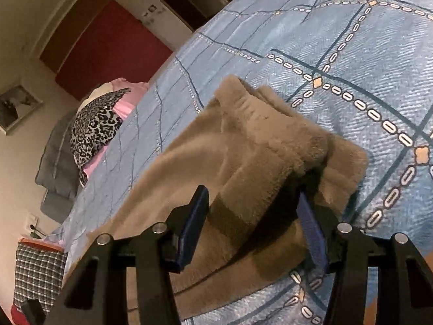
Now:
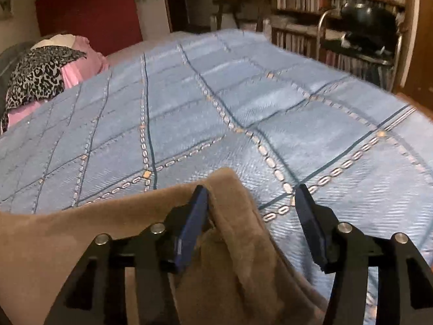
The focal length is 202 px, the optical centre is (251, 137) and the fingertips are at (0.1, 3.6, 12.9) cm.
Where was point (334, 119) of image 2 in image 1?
[329, 12]
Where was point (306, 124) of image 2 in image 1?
[309, 27]
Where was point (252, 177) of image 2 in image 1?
[276, 80]
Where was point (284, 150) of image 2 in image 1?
[295, 52]
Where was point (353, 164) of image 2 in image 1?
[355, 34]
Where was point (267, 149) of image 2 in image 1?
[282, 58]
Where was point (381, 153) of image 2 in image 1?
[376, 16]
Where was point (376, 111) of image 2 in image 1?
out of view
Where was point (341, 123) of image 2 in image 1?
[336, 11]
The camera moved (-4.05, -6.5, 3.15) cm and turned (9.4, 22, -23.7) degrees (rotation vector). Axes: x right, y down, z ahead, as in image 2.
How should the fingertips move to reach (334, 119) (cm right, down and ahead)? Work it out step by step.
In image 1: (329, 12)
Lens distortion: too large to triangulate
Depth by eye ≈ 23.7 cm
Right of the camera ≈ 10.4 cm
Down from the camera ≈ -2.3 cm
Offset = (right, down, depth) - fingertips = (10.4, -2.3, 23.7) - (0.1, 3.6, 12.9) = (10.3, -5.9, 10.8) cm
If I closed now, would that point be between the fingertips? no
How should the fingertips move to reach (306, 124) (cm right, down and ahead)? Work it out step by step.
In image 1: (309, 27)
Lens distortion: too large to triangulate
Depth by eye ≈ 23.9 cm
Right of the camera ≈ 6.8 cm
Down from the camera ≈ -1.7 cm
Offset = (right, down, depth) - fingertips = (6.8, -1.7, 23.9) - (0.1, 3.6, 12.9) = (6.7, -5.3, 11.0) cm
If I closed now, would that point be between the fingertips? no
